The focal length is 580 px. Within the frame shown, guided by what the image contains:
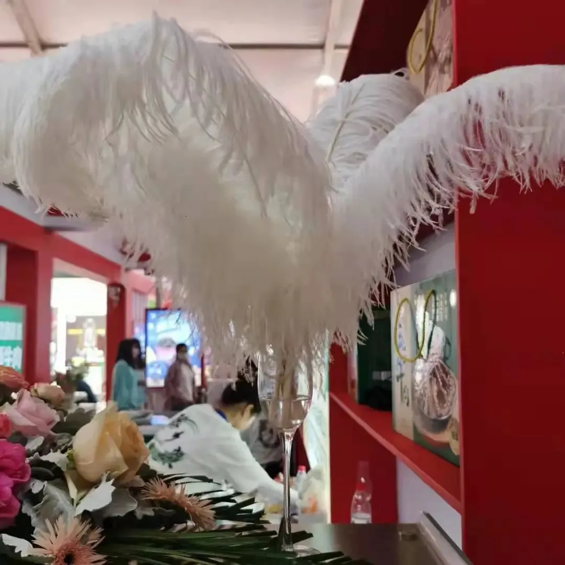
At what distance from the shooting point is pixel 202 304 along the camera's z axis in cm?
58

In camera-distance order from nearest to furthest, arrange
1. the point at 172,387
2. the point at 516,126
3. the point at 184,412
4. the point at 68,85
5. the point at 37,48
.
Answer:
the point at 68,85
the point at 516,126
the point at 184,412
the point at 37,48
the point at 172,387

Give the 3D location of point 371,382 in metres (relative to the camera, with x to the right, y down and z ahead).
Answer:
(0.21, 0.23, 1.35)

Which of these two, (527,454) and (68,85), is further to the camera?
(527,454)

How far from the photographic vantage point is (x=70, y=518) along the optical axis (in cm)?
55

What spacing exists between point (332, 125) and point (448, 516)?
773 millimetres

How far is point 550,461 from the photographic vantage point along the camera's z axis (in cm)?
61

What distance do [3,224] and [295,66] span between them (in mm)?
2231

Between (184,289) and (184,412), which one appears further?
(184,412)

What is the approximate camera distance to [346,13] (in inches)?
90.7

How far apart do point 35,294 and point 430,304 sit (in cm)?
414

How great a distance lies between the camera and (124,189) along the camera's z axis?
1.86ft

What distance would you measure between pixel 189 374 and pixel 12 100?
471 centimetres

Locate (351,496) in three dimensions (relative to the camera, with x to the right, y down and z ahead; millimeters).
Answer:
(199, 612, 1658)

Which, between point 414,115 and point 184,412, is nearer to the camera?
point 414,115

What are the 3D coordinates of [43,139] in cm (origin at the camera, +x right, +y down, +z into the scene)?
(-20, -12, 47)

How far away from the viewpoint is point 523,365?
2.03 feet

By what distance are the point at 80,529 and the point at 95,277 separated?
608cm

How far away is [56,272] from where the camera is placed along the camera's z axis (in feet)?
24.1

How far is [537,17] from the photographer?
2.11ft

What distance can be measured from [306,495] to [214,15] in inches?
74.2

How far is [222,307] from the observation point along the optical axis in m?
0.59

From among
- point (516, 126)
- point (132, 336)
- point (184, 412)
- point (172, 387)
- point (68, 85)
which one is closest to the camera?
point (68, 85)
